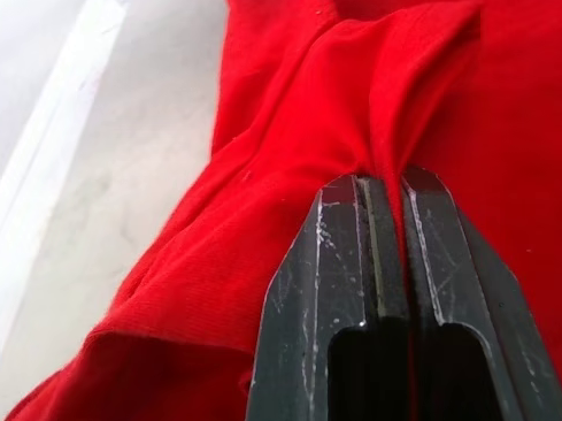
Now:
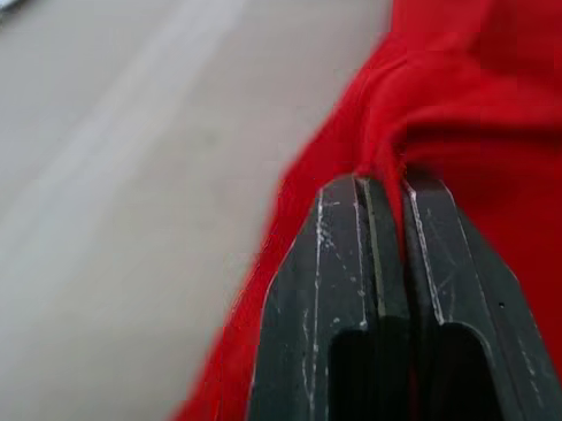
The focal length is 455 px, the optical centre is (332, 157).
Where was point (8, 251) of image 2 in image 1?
out of view
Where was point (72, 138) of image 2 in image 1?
out of view
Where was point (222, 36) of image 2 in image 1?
[100, 77]
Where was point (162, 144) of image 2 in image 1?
[60, 208]
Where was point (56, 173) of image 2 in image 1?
out of view
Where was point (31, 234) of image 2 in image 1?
out of view
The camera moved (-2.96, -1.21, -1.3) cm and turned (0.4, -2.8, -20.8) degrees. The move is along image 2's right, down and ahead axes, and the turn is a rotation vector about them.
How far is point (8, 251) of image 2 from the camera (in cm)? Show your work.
In image 1: out of view, so can't triangulate
Estimated depth ≈ 19.1 cm
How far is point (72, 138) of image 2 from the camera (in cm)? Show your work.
In image 1: out of view, so can't triangulate
Estimated depth ≈ 24.2 cm
